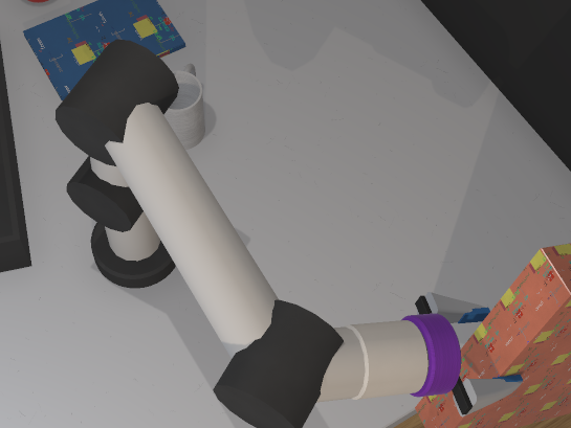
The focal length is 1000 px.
Looking at the book at [95, 28] and the box at [532, 346], the one further back is the book.
For the surface at [199, 245] versus the surface at [124, 404], the deeper object is the surface at [124, 404].
Measured from the camera, the closer of the surface at [367, 155] and the surface at [465, 312] is the surface at [465, 312].
Between the surface at [309, 362] and the surface at [358, 233], the one closer to the camera is the surface at [309, 362].
The distance between the lens and the surface at [122, 10] is 1.49 meters.
The segment joining the surface at [124, 404] and the box at [532, 346] has a length of 0.51 meters.
